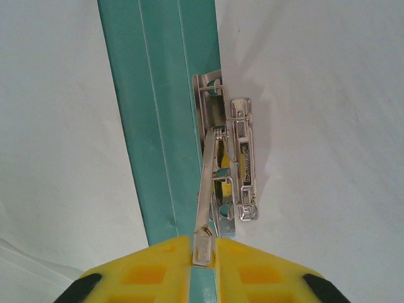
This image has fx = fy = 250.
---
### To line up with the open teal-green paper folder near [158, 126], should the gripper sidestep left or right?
left

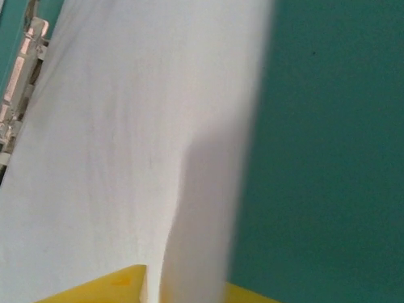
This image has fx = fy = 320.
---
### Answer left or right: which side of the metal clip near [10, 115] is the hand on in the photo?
right

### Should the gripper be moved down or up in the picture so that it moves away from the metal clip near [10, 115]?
down

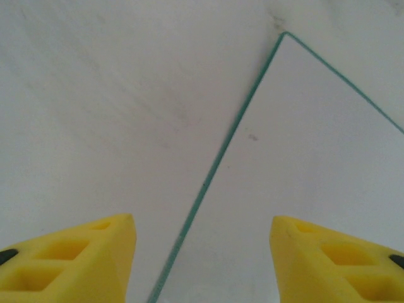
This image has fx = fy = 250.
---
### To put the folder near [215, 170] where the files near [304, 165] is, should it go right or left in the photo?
right

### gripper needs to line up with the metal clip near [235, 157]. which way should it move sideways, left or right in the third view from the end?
right

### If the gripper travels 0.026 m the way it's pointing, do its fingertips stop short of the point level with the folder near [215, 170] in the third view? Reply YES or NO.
YES

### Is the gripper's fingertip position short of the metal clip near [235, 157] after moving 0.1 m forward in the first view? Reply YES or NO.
NO

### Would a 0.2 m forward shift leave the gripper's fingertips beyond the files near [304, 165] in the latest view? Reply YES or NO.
YES

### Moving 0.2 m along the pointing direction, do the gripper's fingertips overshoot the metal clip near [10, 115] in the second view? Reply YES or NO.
YES

